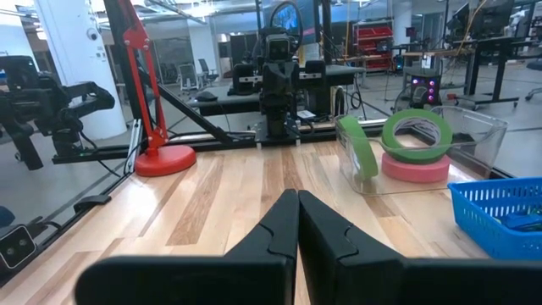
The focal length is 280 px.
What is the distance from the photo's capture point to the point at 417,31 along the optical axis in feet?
13.536

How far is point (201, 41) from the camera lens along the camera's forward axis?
412.7 cm

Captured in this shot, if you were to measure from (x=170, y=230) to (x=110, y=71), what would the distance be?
353.6cm

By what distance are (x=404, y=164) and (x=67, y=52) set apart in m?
3.770

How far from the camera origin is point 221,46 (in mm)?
4067

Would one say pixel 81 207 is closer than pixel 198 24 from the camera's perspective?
Yes

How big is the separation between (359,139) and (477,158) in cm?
23.0

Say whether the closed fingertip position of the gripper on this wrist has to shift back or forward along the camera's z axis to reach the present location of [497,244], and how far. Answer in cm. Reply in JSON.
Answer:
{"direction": "forward", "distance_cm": 18.9}

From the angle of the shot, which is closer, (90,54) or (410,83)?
(90,54)

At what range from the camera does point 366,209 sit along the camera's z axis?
432 mm

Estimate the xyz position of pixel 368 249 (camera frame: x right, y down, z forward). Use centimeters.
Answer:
(2.1, 2.1, 6.1)

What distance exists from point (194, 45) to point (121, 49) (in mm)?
3889

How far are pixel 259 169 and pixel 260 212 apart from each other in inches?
6.90

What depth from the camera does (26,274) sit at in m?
0.358

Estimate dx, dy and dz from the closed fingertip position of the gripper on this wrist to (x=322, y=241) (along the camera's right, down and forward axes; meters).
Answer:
(0.002, 0.003, -0.041)

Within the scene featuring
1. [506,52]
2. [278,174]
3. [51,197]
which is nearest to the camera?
[278,174]

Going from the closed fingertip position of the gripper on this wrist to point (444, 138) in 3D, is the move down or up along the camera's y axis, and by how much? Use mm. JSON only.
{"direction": "up", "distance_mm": 47}

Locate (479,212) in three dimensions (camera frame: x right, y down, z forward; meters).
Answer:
(0.235, 0.066, 0.310)

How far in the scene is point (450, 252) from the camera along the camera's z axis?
33.0 centimetres

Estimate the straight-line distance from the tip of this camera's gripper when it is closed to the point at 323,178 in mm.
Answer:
451

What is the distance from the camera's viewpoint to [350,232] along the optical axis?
69mm

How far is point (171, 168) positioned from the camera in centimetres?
63.4

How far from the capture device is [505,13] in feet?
11.384

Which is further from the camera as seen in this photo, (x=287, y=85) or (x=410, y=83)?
(x=410, y=83)

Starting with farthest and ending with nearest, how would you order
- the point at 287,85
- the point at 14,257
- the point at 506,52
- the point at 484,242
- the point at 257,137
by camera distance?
the point at 506,52 → the point at 257,137 → the point at 287,85 → the point at 14,257 → the point at 484,242

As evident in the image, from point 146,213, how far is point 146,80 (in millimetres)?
315

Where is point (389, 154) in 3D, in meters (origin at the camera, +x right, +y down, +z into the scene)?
(0.224, 0.001, 0.528)
